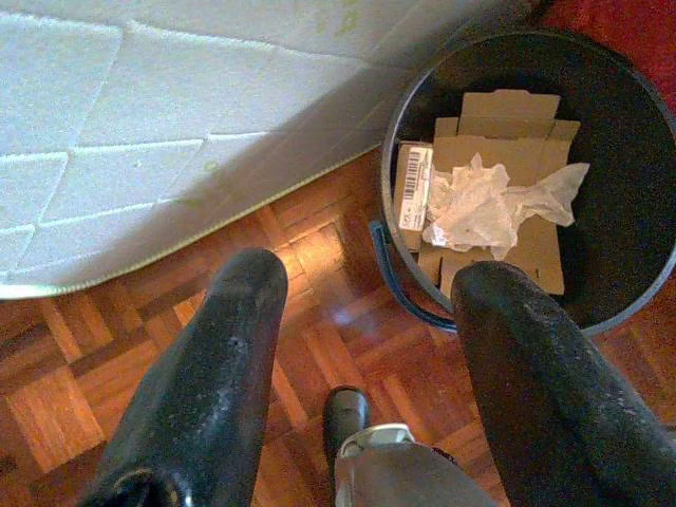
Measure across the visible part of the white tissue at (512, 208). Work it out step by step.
Real size ≈ 17.0 cm
Opposite edges: (429, 200), (572, 214)
Size in pixels = √((572 − 429)² + (214 − 200)²) = 144 px
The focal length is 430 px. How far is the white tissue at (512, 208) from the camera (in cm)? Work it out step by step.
Distance from the camera = focal length × real size / size in pixels = 430 × 17.0 / 144 = 50.8 cm
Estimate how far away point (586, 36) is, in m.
0.393
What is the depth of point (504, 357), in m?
0.077
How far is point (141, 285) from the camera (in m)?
0.641
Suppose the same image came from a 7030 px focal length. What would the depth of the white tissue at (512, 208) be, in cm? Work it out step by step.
Distance from the camera = focal length × real size / size in pixels = 7030 × 17.0 / 144 = 829.9 cm
